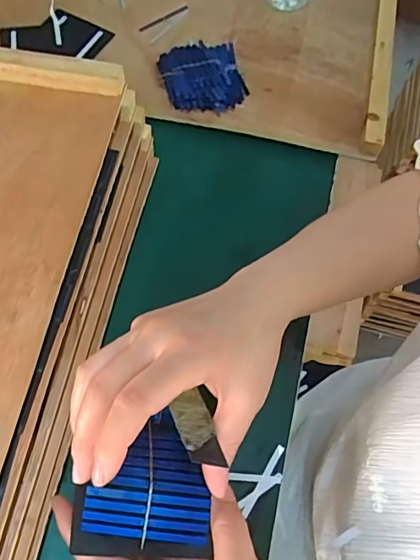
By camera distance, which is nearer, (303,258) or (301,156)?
(303,258)

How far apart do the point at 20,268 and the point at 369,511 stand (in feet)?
0.880

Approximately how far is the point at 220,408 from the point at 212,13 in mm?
524

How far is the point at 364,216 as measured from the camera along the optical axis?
1.289 ft

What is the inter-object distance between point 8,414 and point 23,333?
0.053 m

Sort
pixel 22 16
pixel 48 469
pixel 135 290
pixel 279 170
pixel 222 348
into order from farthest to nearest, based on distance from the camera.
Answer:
pixel 22 16 → pixel 279 170 → pixel 135 290 → pixel 48 469 → pixel 222 348

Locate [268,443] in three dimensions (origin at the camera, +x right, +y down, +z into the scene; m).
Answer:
(0.046, 0.131, 0.390)

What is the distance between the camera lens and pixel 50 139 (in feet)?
1.296

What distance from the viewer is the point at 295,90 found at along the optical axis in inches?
22.62

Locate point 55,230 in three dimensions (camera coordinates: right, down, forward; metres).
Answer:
(-0.111, -0.035, 0.349)

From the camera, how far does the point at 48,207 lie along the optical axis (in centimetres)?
35.6

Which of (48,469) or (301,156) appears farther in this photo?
(301,156)

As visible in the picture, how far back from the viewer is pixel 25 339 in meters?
0.302

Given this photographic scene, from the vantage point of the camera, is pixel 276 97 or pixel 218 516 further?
pixel 276 97

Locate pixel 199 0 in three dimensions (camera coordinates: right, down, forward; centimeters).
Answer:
(-1.7, -32.8, 63.9)

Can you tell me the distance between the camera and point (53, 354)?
32.3cm

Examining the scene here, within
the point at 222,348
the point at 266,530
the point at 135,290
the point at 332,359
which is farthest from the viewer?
the point at 332,359

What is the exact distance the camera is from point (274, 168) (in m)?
0.528

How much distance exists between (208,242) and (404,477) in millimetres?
280

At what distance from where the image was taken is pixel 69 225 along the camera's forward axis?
355 mm

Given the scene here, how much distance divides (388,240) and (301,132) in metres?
0.206

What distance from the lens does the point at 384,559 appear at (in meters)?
0.275

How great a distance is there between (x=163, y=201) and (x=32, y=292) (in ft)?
0.670
